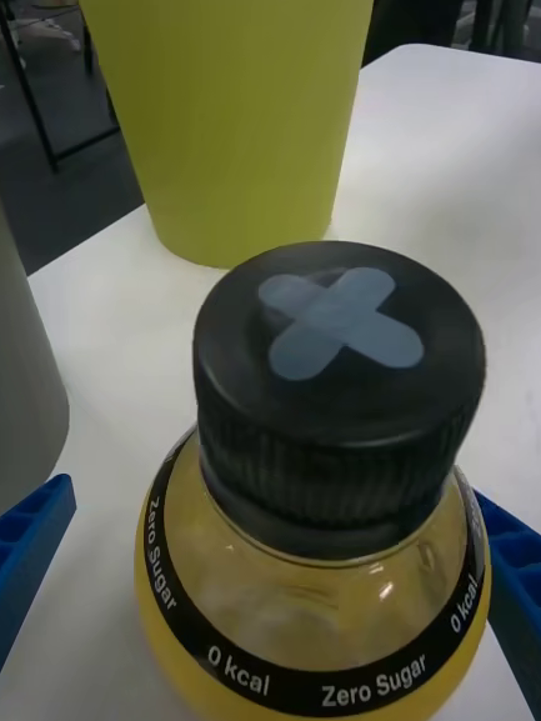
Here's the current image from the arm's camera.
The z-distance from the camera to the point at (x=69, y=191) is 190.0 centimetres.
Of the point at (x=185, y=330) and the point at (x=10, y=160), the camera is farther from the point at (x=10, y=160).
Of the point at (x=144, y=401) and the point at (x=89, y=575), the more distant from the viewpoint is the point at (x=144, y=401).
The point at (x=144, y=401) and the point at (x=380, y=188) are 31.0 centimetres apart.
Looking at the point at (x=380, y=188) and the point at (x=39, y=65), the camera sits closer to the point at (x=380, y=188).
The distance of the point at (x=10, y=160) from the point at (x=39, y=65) is about 121.1 centimetres.
